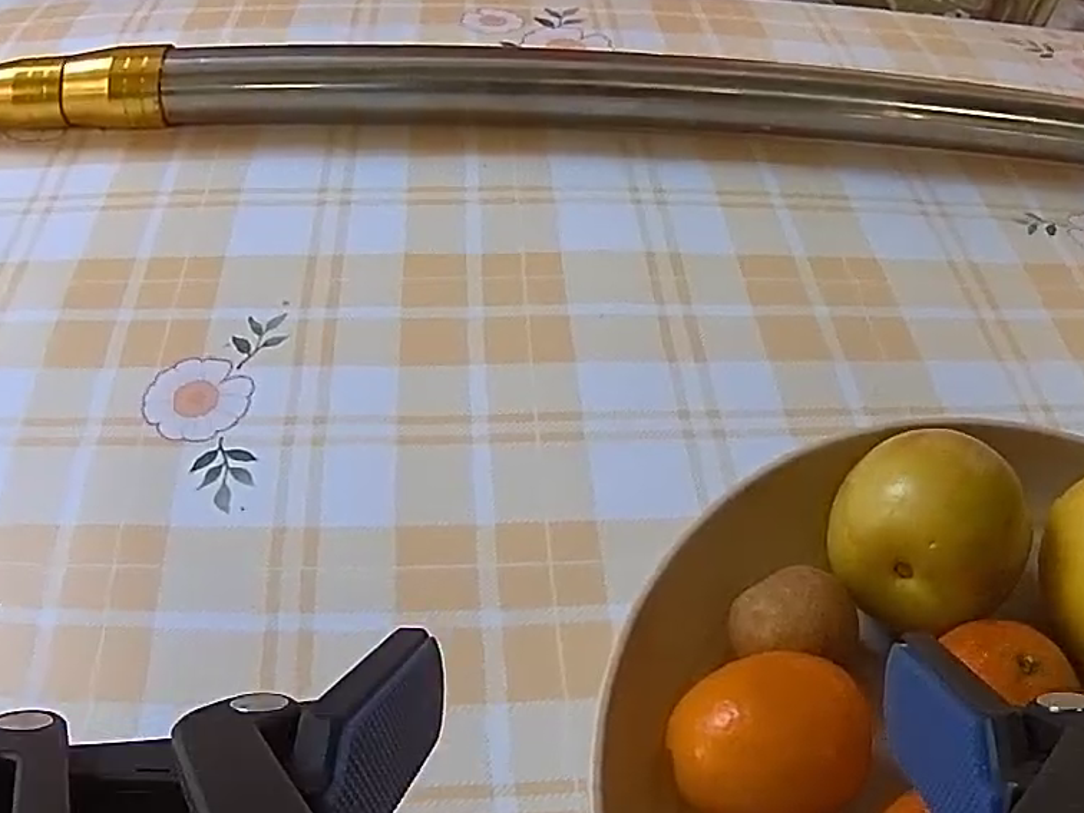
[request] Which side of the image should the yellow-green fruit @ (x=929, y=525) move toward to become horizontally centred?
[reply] Left
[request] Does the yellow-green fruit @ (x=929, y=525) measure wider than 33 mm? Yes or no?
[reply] Yes
